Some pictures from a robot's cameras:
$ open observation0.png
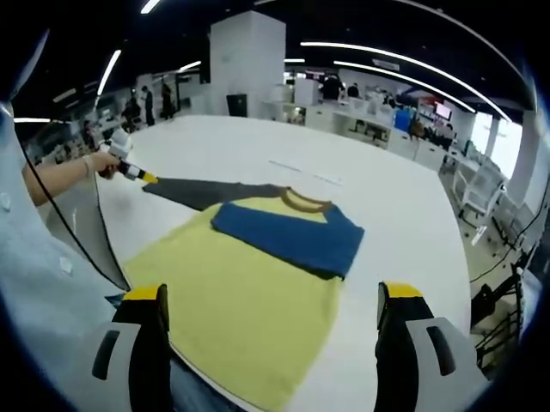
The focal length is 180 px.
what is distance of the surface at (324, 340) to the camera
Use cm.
19.8
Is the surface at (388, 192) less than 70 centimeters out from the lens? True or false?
true
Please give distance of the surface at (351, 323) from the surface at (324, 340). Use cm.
5.1
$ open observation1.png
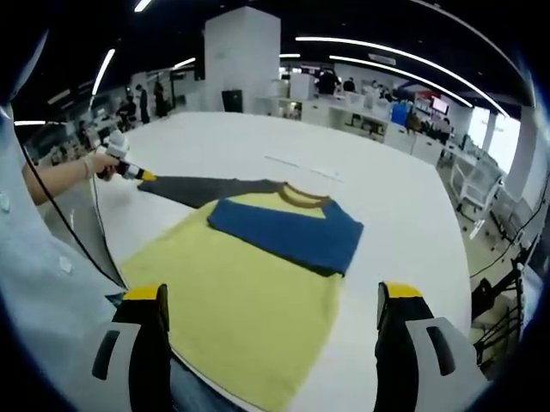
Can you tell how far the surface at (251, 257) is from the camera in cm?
31.0
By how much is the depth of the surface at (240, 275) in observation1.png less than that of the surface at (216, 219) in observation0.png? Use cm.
11.0
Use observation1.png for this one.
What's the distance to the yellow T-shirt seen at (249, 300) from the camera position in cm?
24.6
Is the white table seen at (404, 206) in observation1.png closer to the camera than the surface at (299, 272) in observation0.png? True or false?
false
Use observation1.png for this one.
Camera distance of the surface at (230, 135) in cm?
85.6
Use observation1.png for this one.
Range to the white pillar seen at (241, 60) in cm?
224.0
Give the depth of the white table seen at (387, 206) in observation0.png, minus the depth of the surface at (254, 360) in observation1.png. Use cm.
28.0
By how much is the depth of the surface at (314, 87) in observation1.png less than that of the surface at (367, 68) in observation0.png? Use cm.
189.8
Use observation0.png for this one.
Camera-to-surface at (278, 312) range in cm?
23.8
